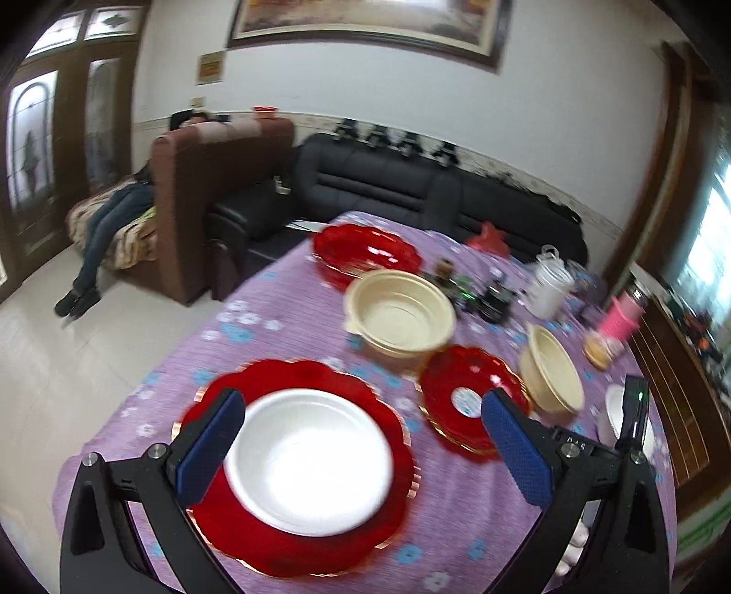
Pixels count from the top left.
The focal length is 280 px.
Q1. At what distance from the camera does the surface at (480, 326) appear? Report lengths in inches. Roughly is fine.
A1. 18 in.

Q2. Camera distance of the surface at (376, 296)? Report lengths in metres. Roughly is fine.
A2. The depth is 0.42 m.

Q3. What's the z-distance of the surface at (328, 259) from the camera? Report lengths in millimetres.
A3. 510 mm from the camera.

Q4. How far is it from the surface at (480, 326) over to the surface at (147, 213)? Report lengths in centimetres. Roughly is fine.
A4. approx 182 cm

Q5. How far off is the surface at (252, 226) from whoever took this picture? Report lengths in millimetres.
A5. Approximately 1186 mm.

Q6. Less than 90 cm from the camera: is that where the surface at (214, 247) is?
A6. No

